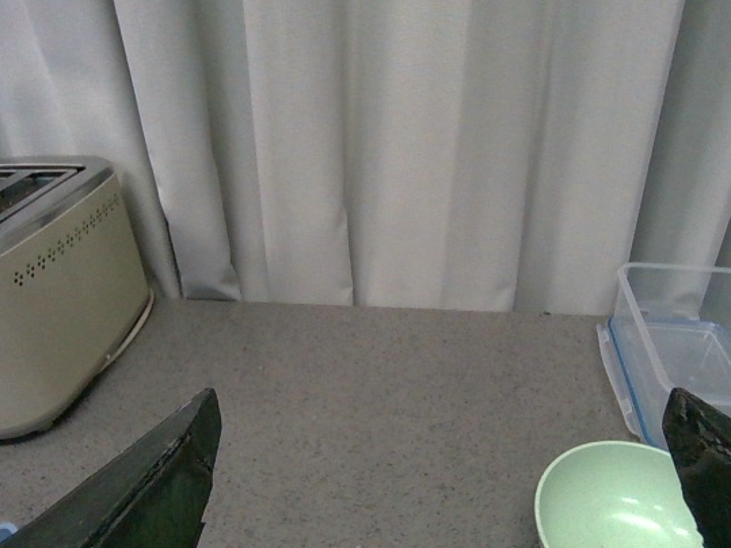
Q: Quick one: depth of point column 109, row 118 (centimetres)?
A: About 56.8 cm.
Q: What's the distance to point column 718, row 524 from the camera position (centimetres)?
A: About 8.3 cm.
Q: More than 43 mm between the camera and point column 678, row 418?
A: Yes.
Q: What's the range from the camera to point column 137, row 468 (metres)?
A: About 0.078 m.
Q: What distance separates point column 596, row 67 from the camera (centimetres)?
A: About 50.3 cm.
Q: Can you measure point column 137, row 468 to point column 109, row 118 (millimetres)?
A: About 574 mm.
